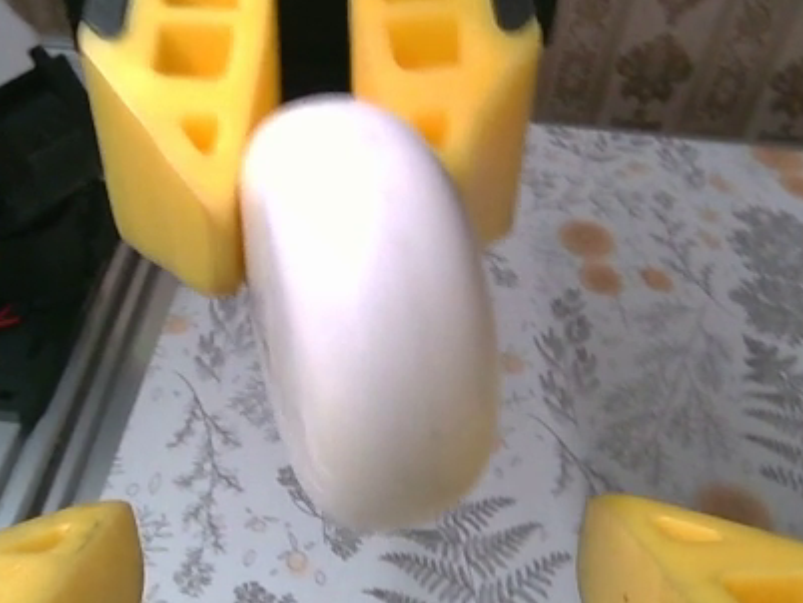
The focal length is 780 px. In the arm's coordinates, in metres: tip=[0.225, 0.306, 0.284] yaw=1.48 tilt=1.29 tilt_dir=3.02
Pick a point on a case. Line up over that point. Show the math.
Case: at (368, 340)
Where the gripper would land: (361, 536)
Gap right in the picture ≈ -0.003 m
Gap up in the picture ≈ 0.001 m
Picture right, in the arm's axes = (cos(yaw), sin(yaw)) = (cos(1.48), sin(1.48)) = (0.091, 0.996)
Picture up, in the arm's axes = (-sin(yaw), cos(yaw)) = (-0.996, 0.091)
Move = gap right * picture right + gap up * picture up = -0.003 * (0.091, 0.996) + 0.001 * (-0.996, 0.091) = (-0.001, -0.003) m
Goal = tip + move = (0.225, 0.306) + (-0.001, -0.003) = (0.224, 0.303) m
Length of the move = sqrt((-0.001)^2 + (-0.003)^2) = 0.003 m
Already lined up (within 0.02 m)? 0.003 < 0.02, so yes
